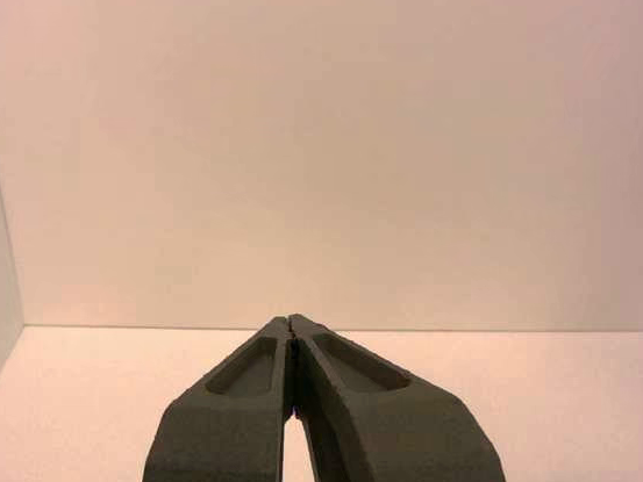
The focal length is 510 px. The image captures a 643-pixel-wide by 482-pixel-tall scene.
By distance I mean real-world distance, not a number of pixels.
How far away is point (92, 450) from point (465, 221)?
52.0cm

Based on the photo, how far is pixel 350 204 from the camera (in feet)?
2.074

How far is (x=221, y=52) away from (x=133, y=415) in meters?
0.414

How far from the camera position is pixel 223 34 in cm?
51.1

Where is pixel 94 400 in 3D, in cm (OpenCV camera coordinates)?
(-26.6, 18.8, 55.9)

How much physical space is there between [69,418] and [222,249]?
10.54 inches

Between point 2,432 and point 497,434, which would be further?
point 497,434

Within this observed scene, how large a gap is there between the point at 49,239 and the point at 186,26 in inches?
12.13

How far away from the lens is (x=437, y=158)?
621 millimetres

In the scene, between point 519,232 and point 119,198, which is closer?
point 119,198

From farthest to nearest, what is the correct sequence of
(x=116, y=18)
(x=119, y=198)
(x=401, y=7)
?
(x=119, y=198)
(x=401, y=7)
(x=116, y=18)

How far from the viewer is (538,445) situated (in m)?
0.606

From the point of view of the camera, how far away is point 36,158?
536mm

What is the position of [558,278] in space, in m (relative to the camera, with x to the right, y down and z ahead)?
(0.325, 0.052, 0.745)

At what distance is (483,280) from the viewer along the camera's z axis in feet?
2.380

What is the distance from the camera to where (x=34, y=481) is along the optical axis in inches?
18.38

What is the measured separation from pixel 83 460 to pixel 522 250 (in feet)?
1.962

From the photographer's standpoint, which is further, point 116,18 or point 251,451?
point 116,18

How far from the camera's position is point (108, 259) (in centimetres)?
61.4

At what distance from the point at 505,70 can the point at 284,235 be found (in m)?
0.310

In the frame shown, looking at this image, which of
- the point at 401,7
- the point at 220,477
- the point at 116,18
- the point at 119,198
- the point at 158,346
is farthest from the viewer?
the point at 158,346

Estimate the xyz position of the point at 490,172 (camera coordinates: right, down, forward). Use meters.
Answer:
(0.201, -0.083, 0.642)

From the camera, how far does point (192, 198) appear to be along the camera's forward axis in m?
0.593
